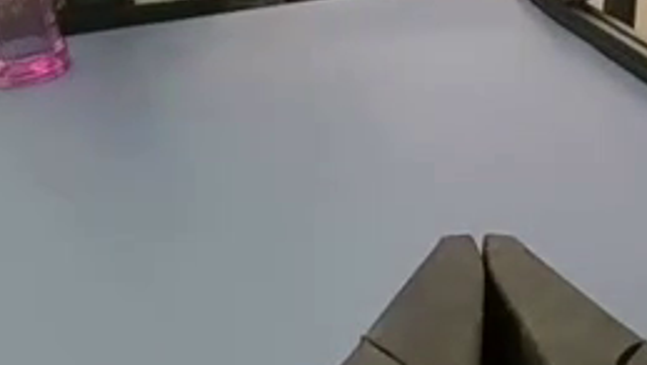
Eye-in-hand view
1. The point at x=623, y=271 is how far from the camera (cm)? Leave out the unit.
35.4
2. What distance is there between the point at x=131, y=213 and the point at x=613, y=208 (cm)? Leave out the unit.
25.1
3. camera to the point at x=413, y=36 distance pls
Give it in cm. Leave out the unit.
63.2
